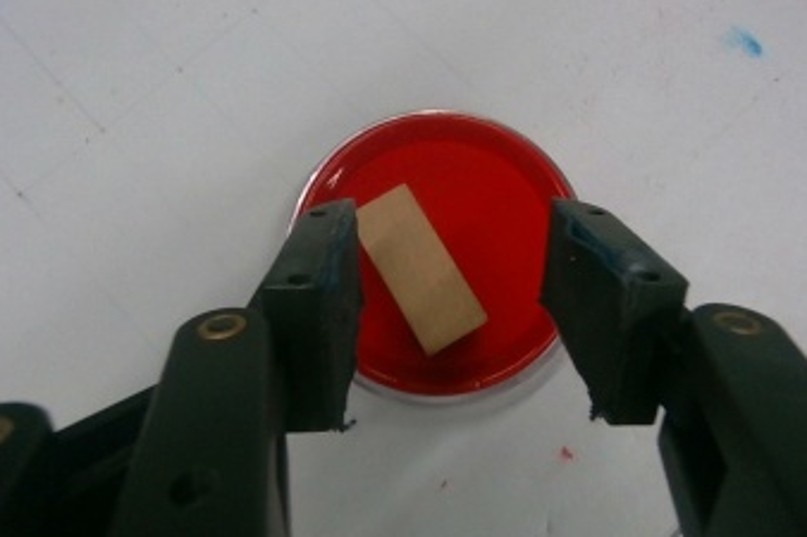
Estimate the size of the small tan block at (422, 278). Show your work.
True size ~ 3.3 cm
Opposite edges: (377, 199), (457, 338)
Size in the image = sqrt((457 - 377)**2 + (338 - 199)**2) = 160 px
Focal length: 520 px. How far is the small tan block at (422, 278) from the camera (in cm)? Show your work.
Distance from the camera = focal length * true size / size in the image = 520 * 3.3 / 160 = 10.7 cm
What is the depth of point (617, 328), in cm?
7.9
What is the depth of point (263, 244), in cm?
14.9
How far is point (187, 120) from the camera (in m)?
0.157
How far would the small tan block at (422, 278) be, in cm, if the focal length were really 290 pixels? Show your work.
Distance from the camera = focal length * true size / size in the image = 290 * 3.3 / 160 = 6.0 cm
